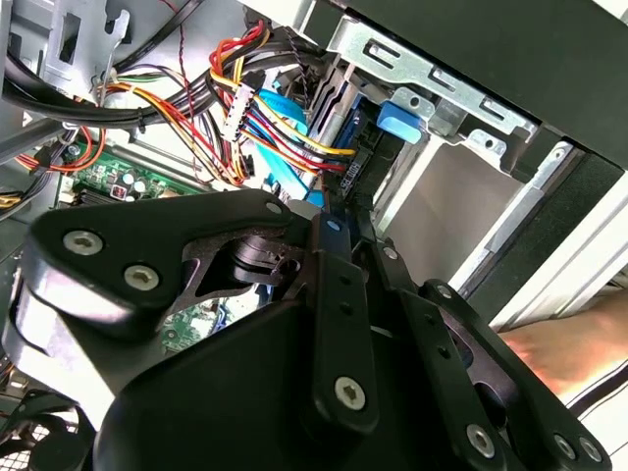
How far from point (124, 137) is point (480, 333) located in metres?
0.286

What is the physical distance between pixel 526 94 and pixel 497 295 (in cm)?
8.7

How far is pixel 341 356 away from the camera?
71mm

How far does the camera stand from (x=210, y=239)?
90 millimetres

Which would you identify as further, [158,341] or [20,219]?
[20,219]

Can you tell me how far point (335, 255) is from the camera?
0.346ft

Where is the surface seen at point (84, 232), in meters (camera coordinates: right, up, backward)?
(-0.042, 0.000, -0.071)

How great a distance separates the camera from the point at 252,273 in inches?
4.51

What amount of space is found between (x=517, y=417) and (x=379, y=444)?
0.042 metres

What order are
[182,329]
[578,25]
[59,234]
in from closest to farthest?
[59,234] < [578,25] < [182,329]

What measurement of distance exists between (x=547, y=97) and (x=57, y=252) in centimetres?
15.2

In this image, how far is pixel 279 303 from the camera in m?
0.090

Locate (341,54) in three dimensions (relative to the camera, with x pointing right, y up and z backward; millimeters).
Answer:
(10, 60, -130)

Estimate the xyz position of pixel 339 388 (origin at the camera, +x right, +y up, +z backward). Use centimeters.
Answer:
(0.4, -2.6, -6.5)

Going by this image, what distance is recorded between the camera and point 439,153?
0.284 metres

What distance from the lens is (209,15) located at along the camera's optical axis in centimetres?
26.4

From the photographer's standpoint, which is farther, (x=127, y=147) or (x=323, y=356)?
(x=127, y=147)

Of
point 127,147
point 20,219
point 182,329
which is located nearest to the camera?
point 127,147

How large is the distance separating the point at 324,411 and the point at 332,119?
4.99 inches

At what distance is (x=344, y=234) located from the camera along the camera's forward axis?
12.5 cm

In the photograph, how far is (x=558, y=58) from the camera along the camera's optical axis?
0.422 feet

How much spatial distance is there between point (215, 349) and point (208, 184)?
0.263 metres

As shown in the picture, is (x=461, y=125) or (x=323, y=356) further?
(x=461, y=125)
